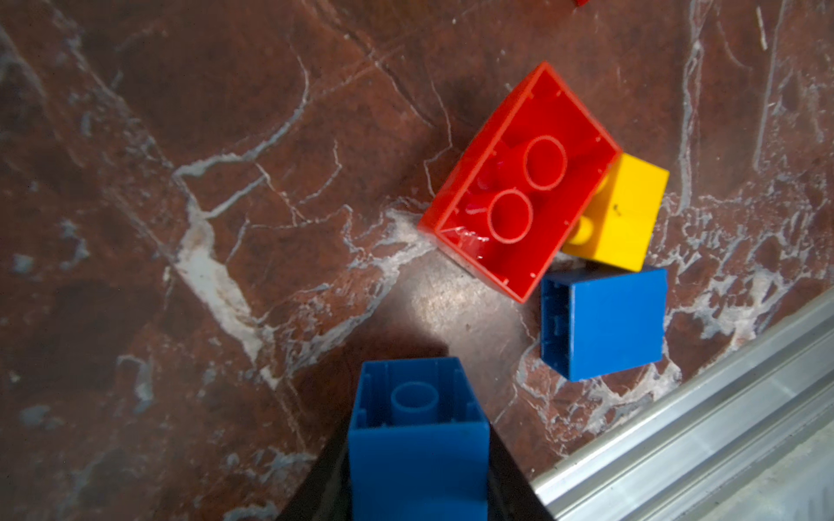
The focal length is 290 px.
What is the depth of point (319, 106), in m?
0.083
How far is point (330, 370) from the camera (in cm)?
9.3
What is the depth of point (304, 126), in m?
0.083
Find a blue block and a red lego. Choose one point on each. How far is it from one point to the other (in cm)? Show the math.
Blue block: at (418, 435), depth ≈ 6.6 cm
Red lego: at (525, 178), depth ≈ 7.5 cm
Offset in the image plane ≈ 6.3 cm
Depth offset = 7.5 - 6.6 = 0.9 cm
Distance = √(offset in the image plane² + depth offset²) = √(6.3² + 0.9²) = 6.4 cm
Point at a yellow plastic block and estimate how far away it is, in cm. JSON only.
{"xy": [612, 230], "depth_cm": 9.2}
